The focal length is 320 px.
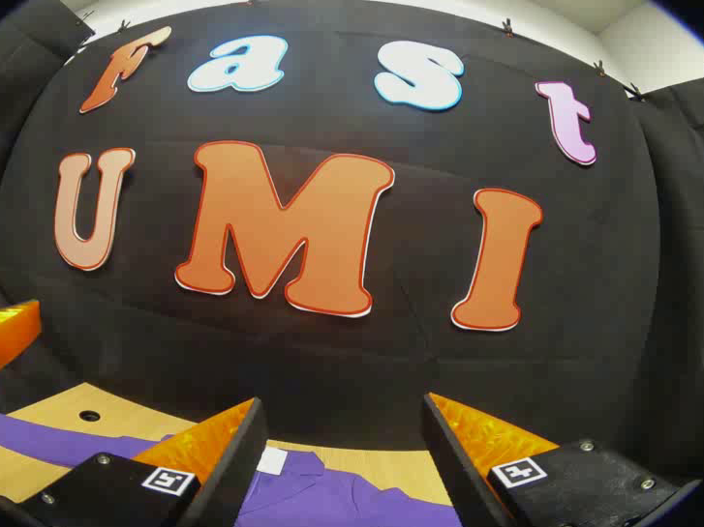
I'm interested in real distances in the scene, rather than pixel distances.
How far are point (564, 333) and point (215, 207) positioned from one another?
802 mm

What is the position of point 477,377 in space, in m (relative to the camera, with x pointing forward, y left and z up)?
(0.589, -0.275, -0.275)

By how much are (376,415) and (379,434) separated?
0.246ft

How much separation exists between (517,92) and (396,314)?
2.093ft

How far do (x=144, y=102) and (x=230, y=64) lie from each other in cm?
21.6

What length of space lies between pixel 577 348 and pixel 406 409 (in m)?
0.466

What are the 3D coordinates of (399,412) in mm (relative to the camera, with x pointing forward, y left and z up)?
(595, -107, -363)

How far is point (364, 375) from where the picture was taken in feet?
1.868

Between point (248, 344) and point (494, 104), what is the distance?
0.756 m

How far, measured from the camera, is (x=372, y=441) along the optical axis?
612 mm

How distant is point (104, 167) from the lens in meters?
0.484

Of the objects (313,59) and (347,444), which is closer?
(313,59)

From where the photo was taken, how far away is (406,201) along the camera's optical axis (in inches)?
20.78

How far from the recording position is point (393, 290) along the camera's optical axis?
1.784ft

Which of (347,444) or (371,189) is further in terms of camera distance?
(347,444)

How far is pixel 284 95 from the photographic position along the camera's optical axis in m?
0.501

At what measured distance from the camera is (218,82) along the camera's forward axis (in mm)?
494

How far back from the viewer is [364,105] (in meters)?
0.513

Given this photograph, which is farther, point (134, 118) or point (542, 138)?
point (542, 138)

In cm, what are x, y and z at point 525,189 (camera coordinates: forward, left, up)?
(55.5, -36.0, 17.6)

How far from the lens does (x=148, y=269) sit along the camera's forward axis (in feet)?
1.662
